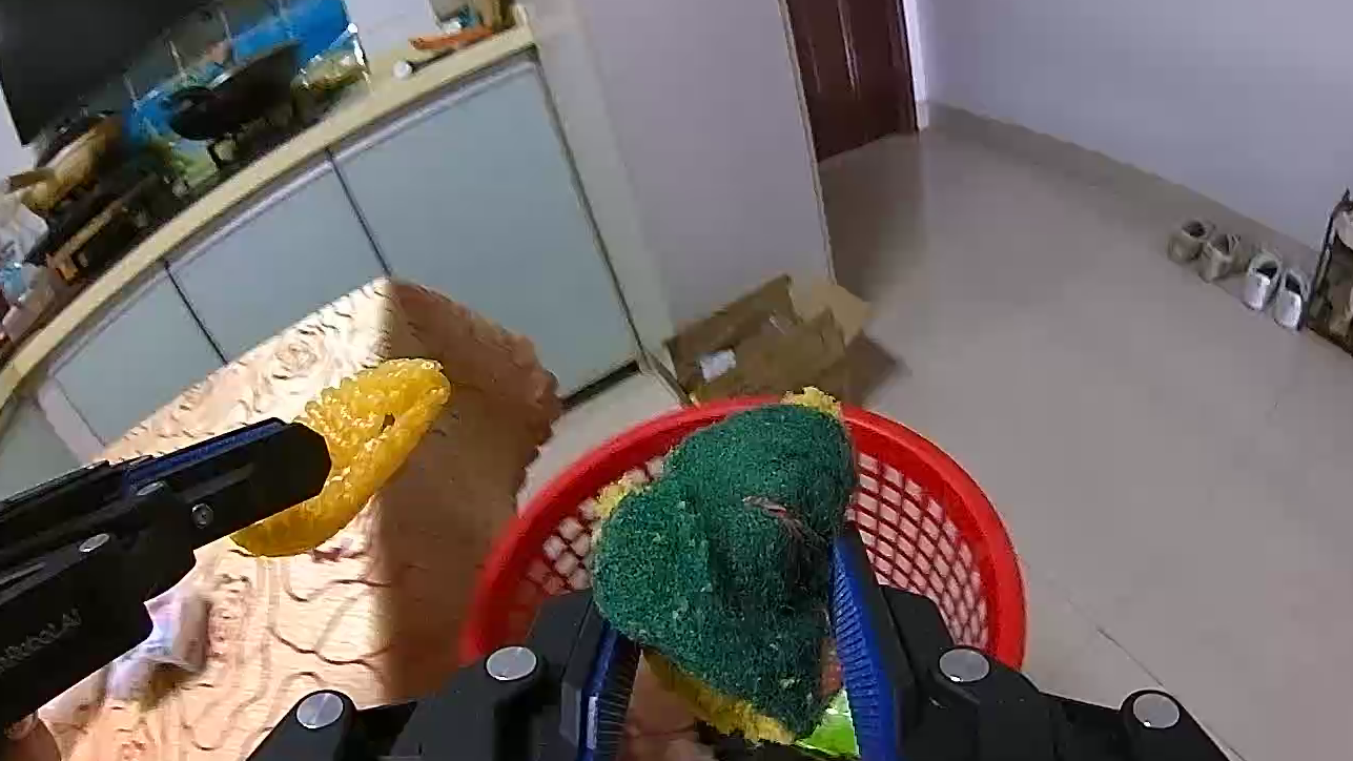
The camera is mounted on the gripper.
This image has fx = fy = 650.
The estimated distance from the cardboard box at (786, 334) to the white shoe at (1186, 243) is 108.7 centimeters.
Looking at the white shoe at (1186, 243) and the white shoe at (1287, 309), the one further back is the white shoe at (1186, 243).
